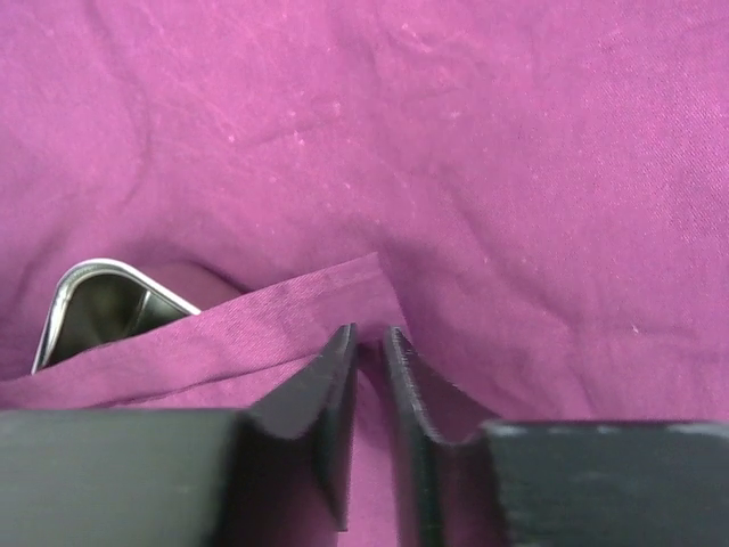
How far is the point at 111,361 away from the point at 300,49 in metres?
0.142

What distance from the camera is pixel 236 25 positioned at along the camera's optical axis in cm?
17.9

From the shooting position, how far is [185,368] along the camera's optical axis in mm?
168

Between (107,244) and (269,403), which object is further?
(107,244)

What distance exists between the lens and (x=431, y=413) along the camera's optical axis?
0.076 metres

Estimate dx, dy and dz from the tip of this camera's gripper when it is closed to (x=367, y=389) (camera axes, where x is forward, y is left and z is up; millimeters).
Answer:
(7, 1, -20)

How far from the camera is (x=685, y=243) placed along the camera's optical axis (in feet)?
0.511

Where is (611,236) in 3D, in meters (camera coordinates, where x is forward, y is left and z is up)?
(0.161, -0.086, 0.016)

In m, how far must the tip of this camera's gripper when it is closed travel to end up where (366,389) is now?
0.021

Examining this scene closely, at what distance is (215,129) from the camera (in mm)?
191

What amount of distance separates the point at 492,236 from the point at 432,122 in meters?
0.049

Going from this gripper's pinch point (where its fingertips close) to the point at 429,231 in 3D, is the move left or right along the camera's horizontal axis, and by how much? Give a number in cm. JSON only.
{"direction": "right", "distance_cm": 2.4}

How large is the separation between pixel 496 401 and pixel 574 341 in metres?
0.040

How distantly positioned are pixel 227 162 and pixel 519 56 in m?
0.123

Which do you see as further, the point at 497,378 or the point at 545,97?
the point at 497,378

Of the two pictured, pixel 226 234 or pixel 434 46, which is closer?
pixel 434 46

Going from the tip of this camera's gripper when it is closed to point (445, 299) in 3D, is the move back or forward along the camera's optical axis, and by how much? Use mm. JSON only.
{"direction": "forward", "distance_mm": 32}

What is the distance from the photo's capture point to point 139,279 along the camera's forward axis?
0.538 ft

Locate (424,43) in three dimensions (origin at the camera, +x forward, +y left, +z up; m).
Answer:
(0.164, -0.019, 0.087)

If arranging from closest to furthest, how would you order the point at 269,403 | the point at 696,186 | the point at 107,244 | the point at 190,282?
the point at 269,403
the point at 696,186
the point at 190,282
the point at 107,244

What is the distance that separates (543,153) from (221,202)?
0.134 metres

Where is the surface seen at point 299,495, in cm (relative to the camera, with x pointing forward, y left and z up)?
(5.8, 1.0, -2.8)

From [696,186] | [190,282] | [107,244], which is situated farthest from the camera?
[107,244]

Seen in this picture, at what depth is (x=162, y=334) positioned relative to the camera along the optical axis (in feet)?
0.536

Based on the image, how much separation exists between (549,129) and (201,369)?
155 mm

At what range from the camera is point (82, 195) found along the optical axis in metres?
0.215

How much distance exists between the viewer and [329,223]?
187 mm
